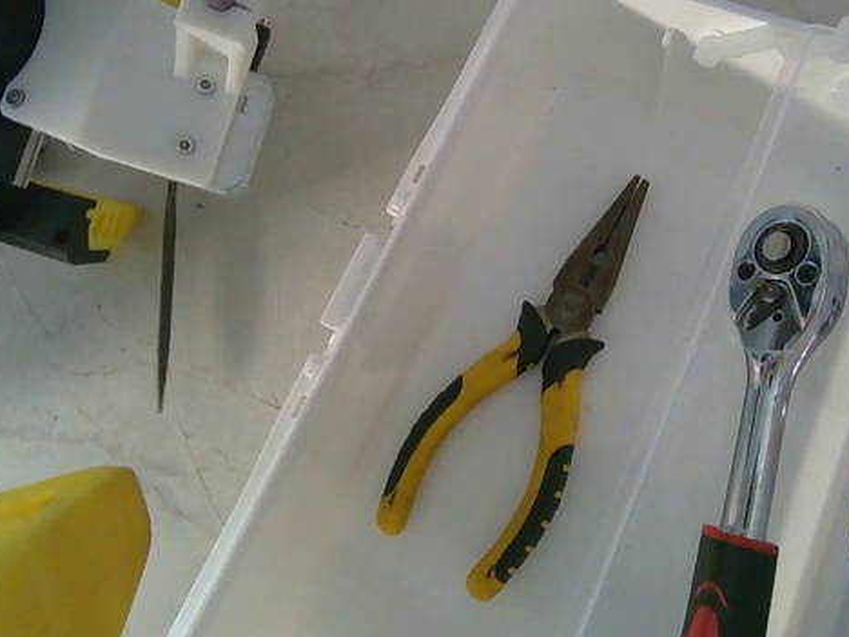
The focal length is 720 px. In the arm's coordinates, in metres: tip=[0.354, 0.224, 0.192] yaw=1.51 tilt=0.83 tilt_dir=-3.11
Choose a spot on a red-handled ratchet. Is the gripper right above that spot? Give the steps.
Red-handled ratchet: pixel (764, 376)
Where the gripper would land: (548, 507)
Gap right in the image ≈ 0.058 m
Gap up in the image ≈ 0.031 m
Image right, in the arm's axes = (cos(yaw), sin(yaw)) = (cos(1.51), sin(1.51)) = (0.061, 0.998)
Image up, in the arm's axes = (-sin(yaw), cos(yaw)) = (-0.998, 0.061)
Move = gap right × image right + gap up × image up = 0.058 × (0.061, 0.998) + 0.031 × (-0.998, 0.061) = (-0.027, 0.060) m
New position = tip + move = (0.354, 0.224) + (-0.027, 0.060) = (0.327, 0.284) m
Length of the move = √((-0.027)² + 0.060²) = 0.066 m
Lined up (within 0.02 m)? 0.066 ≥ 0.02, so no
